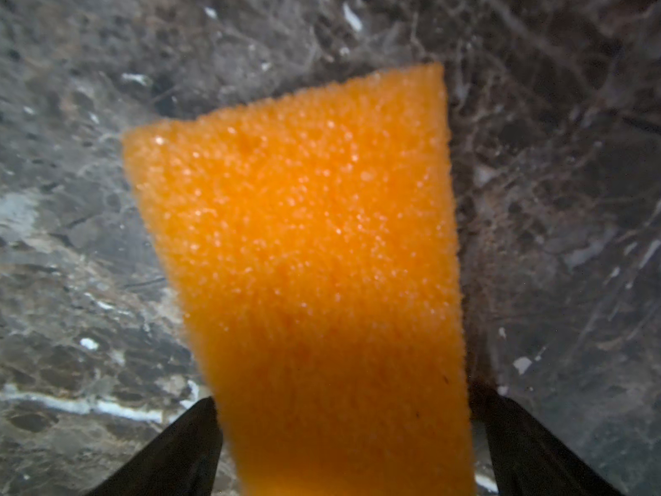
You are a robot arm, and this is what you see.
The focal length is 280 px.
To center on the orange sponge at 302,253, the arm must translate left.
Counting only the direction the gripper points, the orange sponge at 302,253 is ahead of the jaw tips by 0.01 meters.
